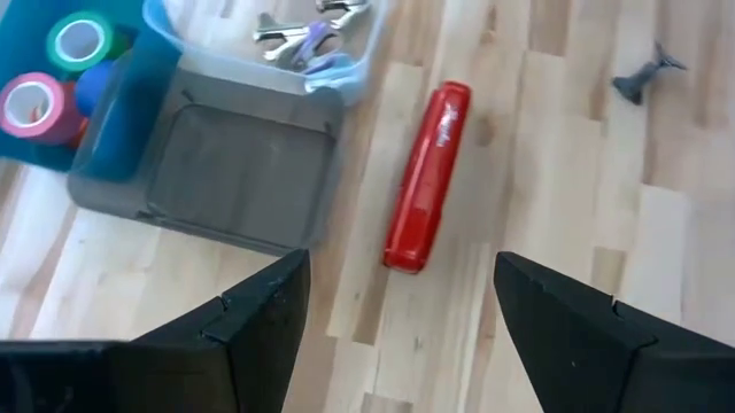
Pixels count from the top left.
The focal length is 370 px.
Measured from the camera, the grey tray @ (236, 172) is 14.4 inches away.
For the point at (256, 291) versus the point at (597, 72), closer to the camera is the point at (256, 291).
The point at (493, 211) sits 14.0 inches from the camera.
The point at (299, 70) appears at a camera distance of 14.7 inches.
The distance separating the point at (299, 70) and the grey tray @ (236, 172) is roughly 4.7 inches.
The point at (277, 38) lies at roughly 14.9 inches from the camera.
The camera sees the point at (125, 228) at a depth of 14.0 inches.
